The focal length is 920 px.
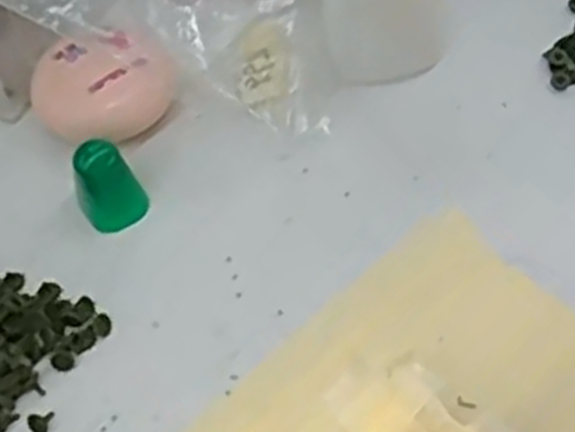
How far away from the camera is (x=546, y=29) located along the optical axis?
350mm

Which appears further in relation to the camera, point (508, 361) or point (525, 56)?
point (525, 56)

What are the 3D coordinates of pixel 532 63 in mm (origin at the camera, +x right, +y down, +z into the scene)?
(93, -58, 342)

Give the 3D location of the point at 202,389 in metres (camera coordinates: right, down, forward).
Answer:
(-0.025, 0.051, 0.284)

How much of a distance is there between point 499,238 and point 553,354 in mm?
43

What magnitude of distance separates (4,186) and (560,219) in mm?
191

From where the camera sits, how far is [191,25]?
33.1 centimetres

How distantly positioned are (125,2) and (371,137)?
3.91 inches

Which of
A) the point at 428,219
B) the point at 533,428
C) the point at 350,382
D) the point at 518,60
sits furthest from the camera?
the point at 518,60

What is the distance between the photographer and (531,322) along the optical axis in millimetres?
286

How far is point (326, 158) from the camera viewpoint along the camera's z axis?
325 millimetres

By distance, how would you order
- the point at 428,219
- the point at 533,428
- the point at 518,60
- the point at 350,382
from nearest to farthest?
the point at 350,382 → the point at 533,428 → the point at 428,219 → the point at 518,60

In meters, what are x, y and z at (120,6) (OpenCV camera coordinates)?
(-0.059, -0.074, 0.329)

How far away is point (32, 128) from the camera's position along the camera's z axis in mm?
343

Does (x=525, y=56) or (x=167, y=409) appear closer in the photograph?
(x=167, y=409)

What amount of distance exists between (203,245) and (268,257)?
0.072 ft

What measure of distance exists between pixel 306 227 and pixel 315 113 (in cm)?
4.5

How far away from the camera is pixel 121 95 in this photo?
1.055 feet

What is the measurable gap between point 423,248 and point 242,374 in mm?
71

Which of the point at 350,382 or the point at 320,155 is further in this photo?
the point at 320,155

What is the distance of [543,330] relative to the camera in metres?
0.284

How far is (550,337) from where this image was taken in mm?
283

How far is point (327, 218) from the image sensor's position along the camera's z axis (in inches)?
12.32
